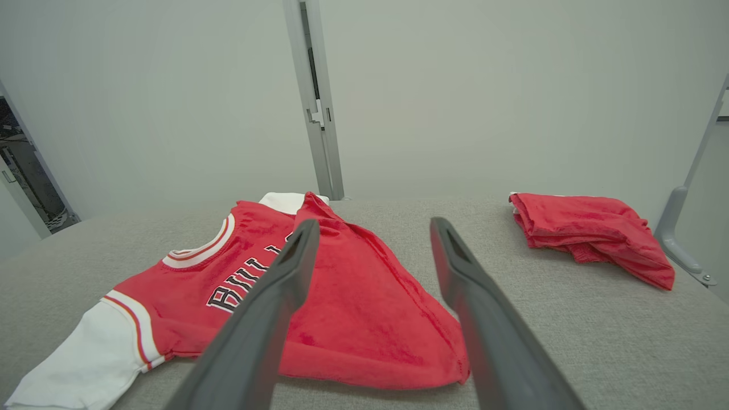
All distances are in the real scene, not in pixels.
Distance from pixel [162, 126] to pixel [654, 246]? Roughly is fine. Spell it out.
Answer:
one hundred nine centimetres
Measured from the camera, is pixel [654, 246] farther than pixel [396, 20]? Return a boolean.
Answer:
false
From the camera, how far is pixel [542, 100]? Roughly is fine. Spell it out.
Answer:
sixty-eight centimetres
Which of these is closer to the viewer: pixel [316, 360] or pixel [199, 314]?
Answer:
pixel [316, 360]
how far is it pixel [316, 360] to pixel [93, 382]
Roughly is fine. Spell it out.
Answer:
twenty-one centimetres
Pixel [162, 126] is how far from the camera? Roughly is fine. Spell it out.
Answer:
eighty-two centimetres
